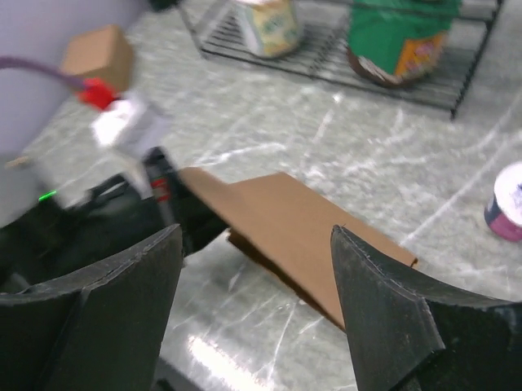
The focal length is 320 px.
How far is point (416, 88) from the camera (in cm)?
44.4
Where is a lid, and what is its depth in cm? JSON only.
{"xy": [508, 183], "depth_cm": 30.0}
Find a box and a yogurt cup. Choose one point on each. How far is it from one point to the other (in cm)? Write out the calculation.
Box: pixel (100, 53), depth ≈ 56.4 cm
Yogurt cup: pixel (502, 212), depth ≈ 29.2 cm
Difference in the image plane ≈ 57.7 cm
Depth difference = 56.4 − 29.2 = 27.2 cm
Distance = √(difference in the image plane² + depth difference²) = √(57.7² + 27.2²) = 63.8 cm
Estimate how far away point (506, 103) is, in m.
0.405
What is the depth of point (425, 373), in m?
0.066
